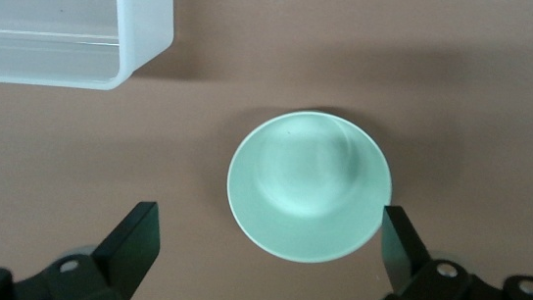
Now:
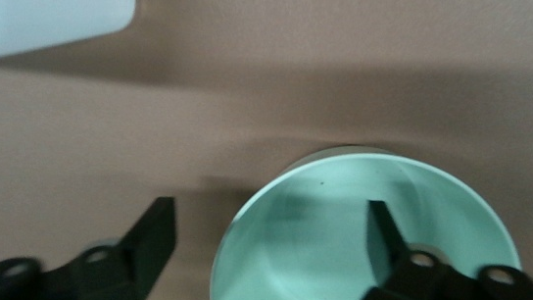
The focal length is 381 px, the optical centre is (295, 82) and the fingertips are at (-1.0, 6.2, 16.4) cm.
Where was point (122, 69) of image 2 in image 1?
[169, 71]
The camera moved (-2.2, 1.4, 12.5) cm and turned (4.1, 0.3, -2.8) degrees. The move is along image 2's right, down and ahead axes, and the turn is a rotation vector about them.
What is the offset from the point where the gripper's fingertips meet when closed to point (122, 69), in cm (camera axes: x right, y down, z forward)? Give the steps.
Same point in image 1: (169, 71)
Lens distortion: small
Without the rotation = (169, 71) rotated by (-4.1, -0.3, 2.8) degrees = (167, 92)
Shift in x = 167 - 122 = 45 px
Pixels from centre = 167 - 295 = -128 px
Depth = (focal length * move right - pixels from centre * move ahead) / shift = (381 * (-2.2) - (-128) * 12.5) / 45 = (-838.2 - (-1600)) / 45 = 761.8 / 45 = 16.9 cm
Right of the camera = (x - centre x) * depth / focal length = (122 - 295) * 16.9 / 381 = -7.7 cm
Down from the camera = (y - centre y) * depth / focal length = (69 - 82) * 16.9 / 381 = -0.6 cm
From the fingertips = (right, down, depth) - fingertips = (-7.7, -0.6, 16.9) - (-1.0, 6.2, 16.4) = (-6.7, -6.8, 0.5) cm
Would closing now pinch that exact spot? no
